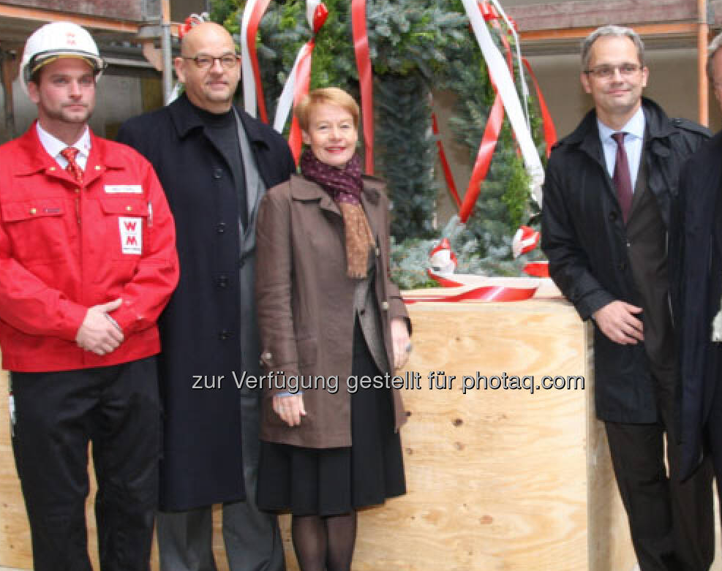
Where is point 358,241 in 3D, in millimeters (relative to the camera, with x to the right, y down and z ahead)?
(-8, -124, 2962)

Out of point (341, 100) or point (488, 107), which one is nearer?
point (341, 100)

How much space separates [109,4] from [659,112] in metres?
2.92

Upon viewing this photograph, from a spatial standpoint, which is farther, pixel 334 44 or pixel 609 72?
pixel 334 44

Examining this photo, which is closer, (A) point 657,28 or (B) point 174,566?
(B) point 174,566

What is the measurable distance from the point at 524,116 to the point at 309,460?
156 centimetres

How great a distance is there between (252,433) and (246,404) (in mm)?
100

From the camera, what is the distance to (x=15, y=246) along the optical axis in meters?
2.75

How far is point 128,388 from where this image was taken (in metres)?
2.84

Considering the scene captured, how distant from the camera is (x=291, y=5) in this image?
12.7 ft

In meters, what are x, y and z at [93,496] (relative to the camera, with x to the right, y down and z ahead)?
(-0.97, 0.76, 3.80)

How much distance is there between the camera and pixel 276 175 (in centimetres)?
327

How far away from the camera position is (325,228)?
9.79 feet

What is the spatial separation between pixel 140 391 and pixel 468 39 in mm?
1869

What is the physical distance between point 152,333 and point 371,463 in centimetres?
72

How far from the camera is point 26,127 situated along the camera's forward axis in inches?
286

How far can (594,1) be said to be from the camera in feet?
17.3

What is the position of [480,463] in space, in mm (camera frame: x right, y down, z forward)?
(370, 551, 3203)

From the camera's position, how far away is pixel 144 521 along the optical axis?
2.93 meters

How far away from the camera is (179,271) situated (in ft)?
10.0

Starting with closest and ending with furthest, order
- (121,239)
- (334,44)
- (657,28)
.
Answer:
(121,239)
(334,44)
(657,28)

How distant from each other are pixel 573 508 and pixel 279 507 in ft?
2.87

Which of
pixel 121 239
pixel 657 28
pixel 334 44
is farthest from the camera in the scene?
pixel 657 28
